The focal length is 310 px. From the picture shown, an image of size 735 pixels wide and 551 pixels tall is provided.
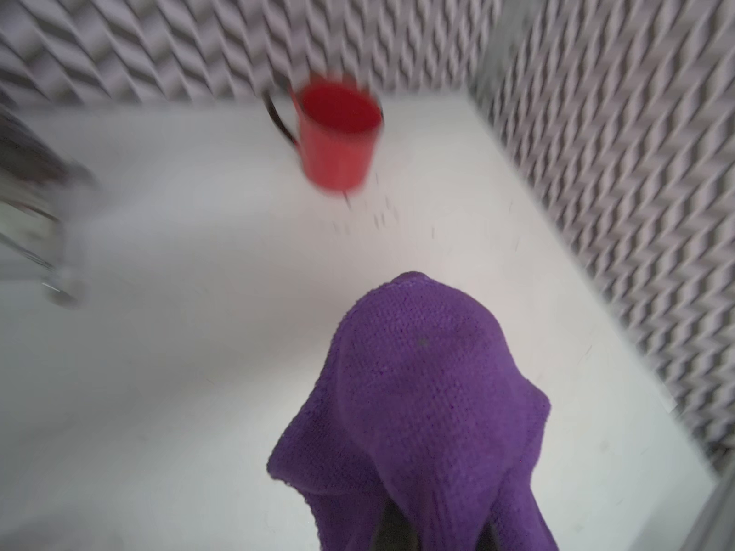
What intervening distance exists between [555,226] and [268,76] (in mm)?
491

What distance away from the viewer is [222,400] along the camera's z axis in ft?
0.927

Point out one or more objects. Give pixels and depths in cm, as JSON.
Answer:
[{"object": "red mug", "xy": [336, 138], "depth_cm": 33.1}]

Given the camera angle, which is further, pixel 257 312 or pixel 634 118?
pixel 634 118

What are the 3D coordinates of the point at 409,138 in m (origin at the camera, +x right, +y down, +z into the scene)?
(0.069, -0.203, 0.489)

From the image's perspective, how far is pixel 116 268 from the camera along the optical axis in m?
0.308

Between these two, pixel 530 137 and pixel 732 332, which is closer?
pixel 732 332

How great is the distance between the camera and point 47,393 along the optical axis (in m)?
0.262

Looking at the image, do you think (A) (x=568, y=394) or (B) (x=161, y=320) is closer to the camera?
(B) (x=161, y=320)

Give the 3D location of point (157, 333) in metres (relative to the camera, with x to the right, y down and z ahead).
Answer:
(-0.185, 0.049, 0.293)

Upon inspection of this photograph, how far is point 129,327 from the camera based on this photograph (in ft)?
0.955

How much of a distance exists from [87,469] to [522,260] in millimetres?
512

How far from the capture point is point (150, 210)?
13.36 inches

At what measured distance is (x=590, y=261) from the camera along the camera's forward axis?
48.6cm

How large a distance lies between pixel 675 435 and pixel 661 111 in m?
0.418

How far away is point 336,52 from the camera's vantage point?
44.3cm

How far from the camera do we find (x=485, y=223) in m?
0.457

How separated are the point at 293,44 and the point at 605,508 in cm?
64.7
